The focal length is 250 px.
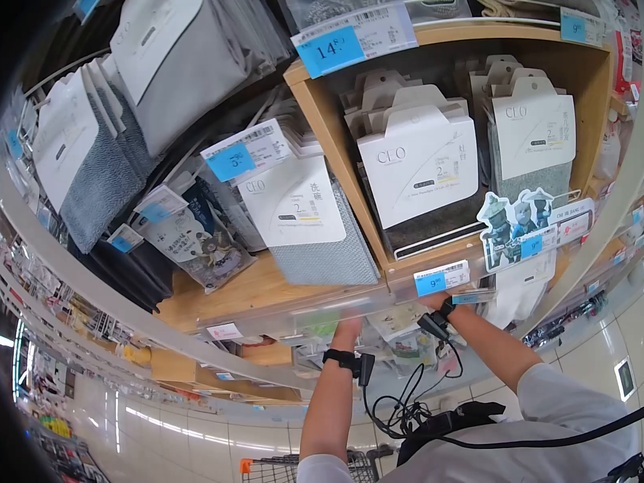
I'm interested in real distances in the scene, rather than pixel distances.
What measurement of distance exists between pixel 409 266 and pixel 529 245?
0.655ft

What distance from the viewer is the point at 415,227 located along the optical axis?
12.63 inches

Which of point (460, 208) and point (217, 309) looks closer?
point (460, 208)

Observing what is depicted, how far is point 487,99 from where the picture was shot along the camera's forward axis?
0.741 feet

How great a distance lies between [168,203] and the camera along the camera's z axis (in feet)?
0.789

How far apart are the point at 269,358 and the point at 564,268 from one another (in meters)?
0.883

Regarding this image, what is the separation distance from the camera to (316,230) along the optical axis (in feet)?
0.973

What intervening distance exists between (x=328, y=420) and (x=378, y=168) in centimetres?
38.6

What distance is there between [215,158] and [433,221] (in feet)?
0.914

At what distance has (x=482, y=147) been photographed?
313 millimetres

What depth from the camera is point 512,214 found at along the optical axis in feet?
0.894

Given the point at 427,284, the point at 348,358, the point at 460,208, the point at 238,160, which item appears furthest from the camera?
the point at 348,358

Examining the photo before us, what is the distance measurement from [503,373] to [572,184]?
36.7cm

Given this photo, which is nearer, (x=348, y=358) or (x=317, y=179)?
(x=317, y=179)

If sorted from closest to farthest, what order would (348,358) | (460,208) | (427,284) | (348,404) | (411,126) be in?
(411,126)
(460,208)
(427,284)
(348,404)
(348,358)

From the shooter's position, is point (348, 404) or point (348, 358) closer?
point (348, 404)

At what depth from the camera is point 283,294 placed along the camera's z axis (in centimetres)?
41.8

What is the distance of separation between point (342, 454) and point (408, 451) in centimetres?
18.7

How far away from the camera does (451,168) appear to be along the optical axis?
26.1 centimetres

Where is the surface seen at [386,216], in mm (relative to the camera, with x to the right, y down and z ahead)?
(82, -33, 311)

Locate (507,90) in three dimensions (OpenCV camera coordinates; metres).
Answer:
(0.245, -0.216, 0.221)

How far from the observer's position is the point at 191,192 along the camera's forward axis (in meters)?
0.378

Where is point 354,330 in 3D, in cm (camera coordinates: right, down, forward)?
(6.4, 18.2, 48.0)
